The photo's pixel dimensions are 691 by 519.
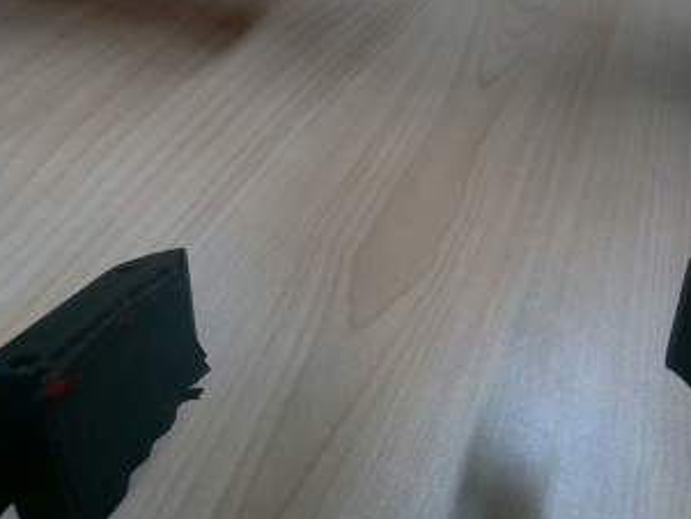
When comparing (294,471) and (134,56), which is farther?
(134,56)

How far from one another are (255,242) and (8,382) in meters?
0.098

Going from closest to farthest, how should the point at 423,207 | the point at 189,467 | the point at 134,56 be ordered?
the point at 189,467 → the point at 423,207 → the point at 134,56

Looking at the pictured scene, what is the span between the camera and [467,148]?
0.185m

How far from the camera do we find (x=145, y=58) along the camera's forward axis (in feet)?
0.663

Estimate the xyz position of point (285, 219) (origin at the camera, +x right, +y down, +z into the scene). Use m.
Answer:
(-0.018, -0.013, 0.159)

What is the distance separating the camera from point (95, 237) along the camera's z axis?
0.493 feet

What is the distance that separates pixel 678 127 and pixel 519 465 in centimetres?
16.9

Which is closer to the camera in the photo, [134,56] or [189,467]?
[189,467]

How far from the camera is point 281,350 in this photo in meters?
0.133

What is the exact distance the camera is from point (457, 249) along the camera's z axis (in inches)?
6.14

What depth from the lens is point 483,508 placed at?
0.112 m

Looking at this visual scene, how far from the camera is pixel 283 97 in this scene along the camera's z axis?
0.194 meters

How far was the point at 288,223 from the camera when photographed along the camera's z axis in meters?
0.158

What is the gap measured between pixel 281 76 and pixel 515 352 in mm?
140

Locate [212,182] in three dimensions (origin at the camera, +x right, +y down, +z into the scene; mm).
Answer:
(-43, -25, 166)

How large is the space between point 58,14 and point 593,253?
0.232 metres

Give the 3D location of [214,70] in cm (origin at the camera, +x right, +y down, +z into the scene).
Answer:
(-5.1, -7.5, 20.1)

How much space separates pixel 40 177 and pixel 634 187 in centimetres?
20.4

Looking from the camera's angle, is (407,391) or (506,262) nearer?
(407,391)

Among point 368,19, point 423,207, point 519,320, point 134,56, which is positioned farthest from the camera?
point 368,19

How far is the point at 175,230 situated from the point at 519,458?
0.115 m

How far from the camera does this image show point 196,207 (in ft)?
0.523
